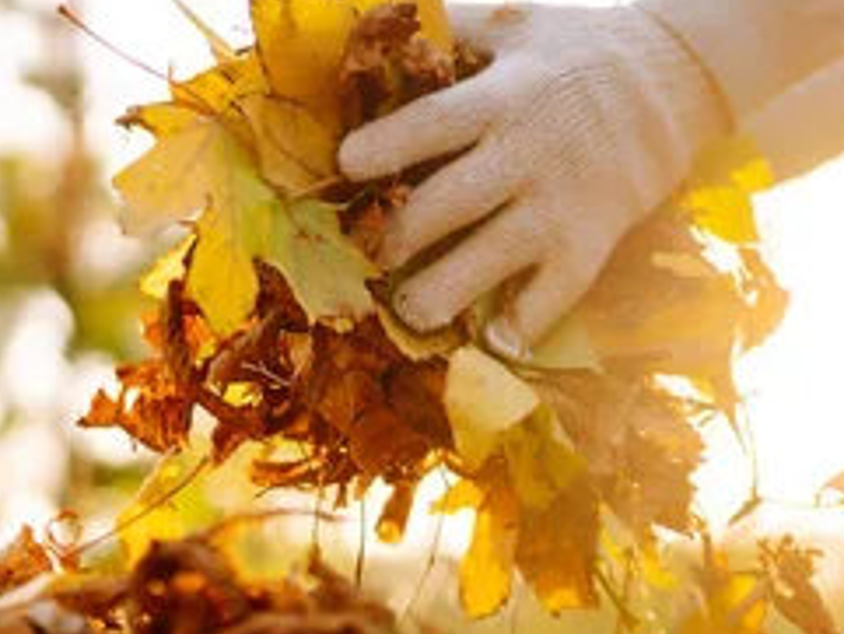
How far off is the bunch of autumn leaves located at (372, 373) from whoever took this picture? Tell me briefly.
Answer: Approximately 106.8 centimeters.
How far away does the white work glove located at (537, 159) sit from the point where this was shot? Tell me briefly.
Answer: It's 106.7 centimeters away.
Measure the white work glove located at (537, 159) to the bunch of autumn leaves located at (372, 373), straight line. Tell me briefly.
Answer: roughly 12.7 centimeters
